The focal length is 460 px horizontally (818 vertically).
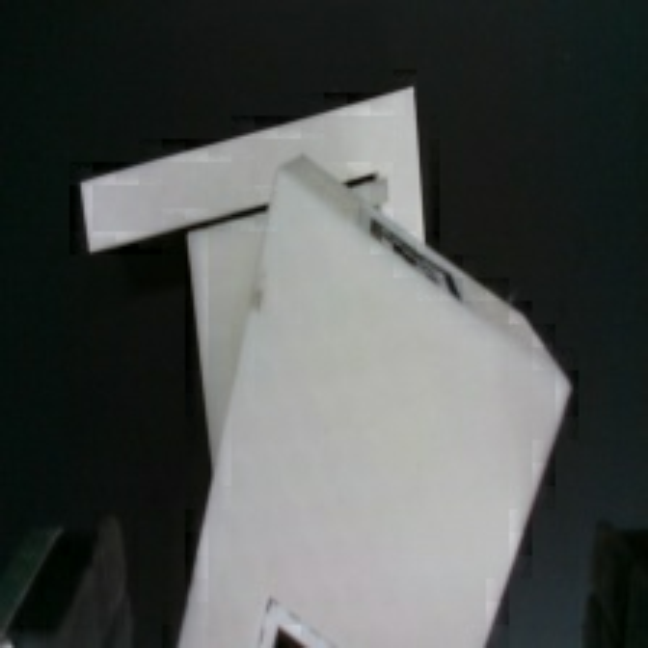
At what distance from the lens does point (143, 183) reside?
23.0 cm

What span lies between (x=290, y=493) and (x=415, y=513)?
0.024 meters

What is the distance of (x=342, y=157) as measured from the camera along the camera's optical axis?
0.234 meters

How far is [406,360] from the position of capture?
3.30 inches

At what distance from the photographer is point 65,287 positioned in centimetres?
26.4

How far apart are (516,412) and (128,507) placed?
25.0 cm

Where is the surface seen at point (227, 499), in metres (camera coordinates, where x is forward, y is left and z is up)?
(0.092, 0.020, -0.020)

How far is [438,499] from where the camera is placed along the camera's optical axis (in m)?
0.087

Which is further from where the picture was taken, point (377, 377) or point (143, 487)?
point (143, 487)

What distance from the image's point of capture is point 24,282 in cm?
26.4

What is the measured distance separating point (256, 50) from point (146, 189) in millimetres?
73

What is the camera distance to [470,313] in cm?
8.2

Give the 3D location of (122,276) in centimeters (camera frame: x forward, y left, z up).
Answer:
(26.3, 11.8, 1.4)

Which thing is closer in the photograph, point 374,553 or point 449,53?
point 374,553

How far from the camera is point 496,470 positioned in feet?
0.280

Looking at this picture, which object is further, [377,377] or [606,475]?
[606,475]

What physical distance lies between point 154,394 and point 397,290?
0.220m

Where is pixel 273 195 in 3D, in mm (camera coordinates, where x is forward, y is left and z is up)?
(83, 10, 13)

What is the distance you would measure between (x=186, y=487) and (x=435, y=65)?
198 millimetres

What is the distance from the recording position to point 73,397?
269 millimetres

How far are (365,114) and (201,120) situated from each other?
0.093m
